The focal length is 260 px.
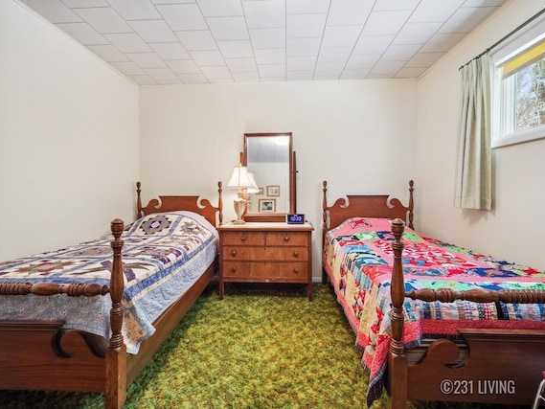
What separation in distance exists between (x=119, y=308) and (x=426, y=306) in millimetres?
1344

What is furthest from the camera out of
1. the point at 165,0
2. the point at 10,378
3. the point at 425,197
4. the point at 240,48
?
the point at 425,197

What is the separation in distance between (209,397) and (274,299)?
1.33m

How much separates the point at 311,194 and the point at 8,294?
2.67 m

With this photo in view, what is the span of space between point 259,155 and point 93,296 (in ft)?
7.67

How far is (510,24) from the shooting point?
6.07ft

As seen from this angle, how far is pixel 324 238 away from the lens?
307 cm

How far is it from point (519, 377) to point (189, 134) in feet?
11.0

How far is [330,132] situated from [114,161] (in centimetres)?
249

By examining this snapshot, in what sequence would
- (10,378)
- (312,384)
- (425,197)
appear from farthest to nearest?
(425,197), (312,384), (10,378)

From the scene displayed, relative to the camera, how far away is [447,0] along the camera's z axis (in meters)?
1.84

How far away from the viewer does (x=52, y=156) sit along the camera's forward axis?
6.85 ft

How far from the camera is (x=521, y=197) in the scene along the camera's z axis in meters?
1.78

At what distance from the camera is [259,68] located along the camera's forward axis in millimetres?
2832

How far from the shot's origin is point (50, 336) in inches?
43.5

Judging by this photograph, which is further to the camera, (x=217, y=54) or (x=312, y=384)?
(x=217, y=54)

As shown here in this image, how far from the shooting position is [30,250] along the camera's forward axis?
1.91 meters

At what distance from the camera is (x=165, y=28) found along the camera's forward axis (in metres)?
2.15

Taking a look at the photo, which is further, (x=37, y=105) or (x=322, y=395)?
(x=37, y=105)

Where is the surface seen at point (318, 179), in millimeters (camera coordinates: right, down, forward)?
(560, -304, 3163)

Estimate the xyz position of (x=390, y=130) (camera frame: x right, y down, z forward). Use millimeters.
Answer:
(1411, -884, 3112)

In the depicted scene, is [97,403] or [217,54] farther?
[217,54]

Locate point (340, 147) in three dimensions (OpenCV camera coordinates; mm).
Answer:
(822, -695, 3138)
